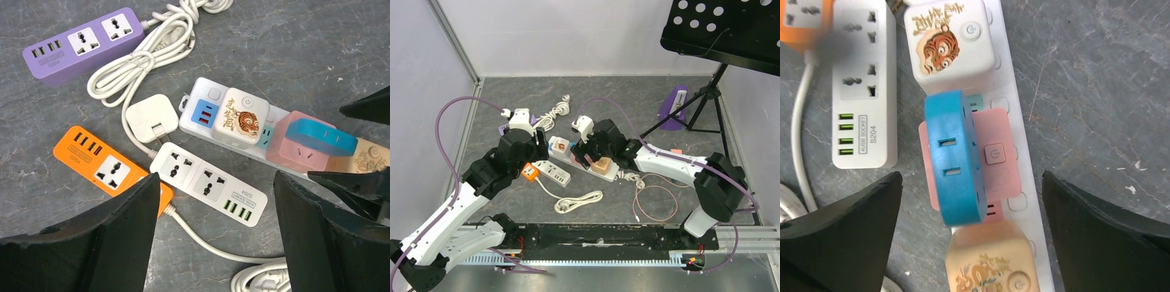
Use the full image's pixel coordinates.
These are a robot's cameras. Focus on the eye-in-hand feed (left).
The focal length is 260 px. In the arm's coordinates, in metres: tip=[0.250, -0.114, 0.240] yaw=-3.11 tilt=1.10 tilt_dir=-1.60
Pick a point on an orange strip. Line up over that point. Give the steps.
Orange strip: pixel (101, 161)
Going straight down, the gripper lands at: (201, 194)
Error right in the image ≈ -0.127 m
Error up in the image ≈ 0.041 m
Image right, in the arm's axes = (cos(yaw), sin(yaw)) = (cos(-3.11), sin(-3.11)) = (-1.000, -0.032)
Image up, in the arm's axes = (-sin(yaw), cos(yaw)) = (0.032, -1.000)
Move = error right * image right + error up * image up = -0.127 * (-1.000, -0.032) + 0.041 * (0.032, -1.000) = (0.128, -0.037) m
Target = tip + move = (0.250, -0.114) + (0.128, -0.037) = (0.378, -0.151) m
Distance to move = sqrt(0.128^2 + (-0.037)^2) = 0.133 m
Lined up to begin with (within 0.02 m)? 0.133 >= 0.02, so no
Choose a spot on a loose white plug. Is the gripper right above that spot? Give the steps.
Loose white plug: pixel (151, 118)
Going straight down, the gripper lands at: (201, 194)
Error right in the image ≈ -0.071 m
Error up in the image ≈ 0.103 m
Image right, in the arm's axes = (cos(yaw), sin(yaw)) = (cos(-3.11), sin(-3.11)) = (-1.000, -0.032)
Image up, in the arm's axes = (-sin(yaw), cos(yaw)) = (0.032, -1.000)
Move = error right * image right + error up * image up = -0.071 * (-1.000, -0.032) + 0.103 * (0.032, -1.000) = (0.074, -0.101) m
Target = tip + move = (0.250, -0.114) + (0.074, -0.101) = (0.324, -0.215) m
Distance to move = sqrt(0.074^2 + (-0.101)^2) = 0.125 m
Lined up (within 0.02 m)? 0.125 >= 0.02, so no
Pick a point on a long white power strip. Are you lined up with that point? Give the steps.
Long white power strip: pixel (190, 112)
Going straight down, the gripper lands at: (201, 194)
Error right in the image ≈ -0.017 m
Error up in the image ≈ 0.109 m
Image right, in the arm's axes = (cos(yaw), sin(yaw)) = (cos(-3.11), sin(-3.11)) = (-1.000, -0.032)
Image up, in the arm's axes = (-sin(yaw), cos(yaw)) = (0.032, -1.000)
Move = error right * image right + error up * image up = -0.017 * (-1.000, -0.032) + 0.109 * (0.032, -1.000) = (0.020, -0.108) m
Target = tip + move = (0.250, -0.114) + (0.020, -0.108) = (0.270, -0.222) m
Distance to move = sqrt(0.020^2 + (-0.108)^2) = 0.110 m
Lined up (within 0.02 m)? 0.110 >= 0.02, so no
